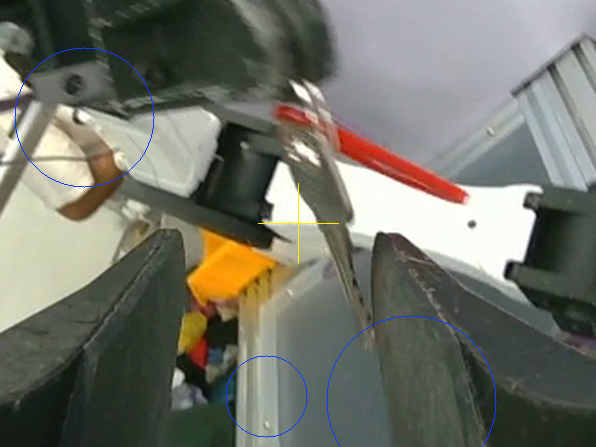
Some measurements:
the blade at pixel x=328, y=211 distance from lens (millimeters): 143
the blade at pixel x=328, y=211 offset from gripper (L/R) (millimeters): right: 10
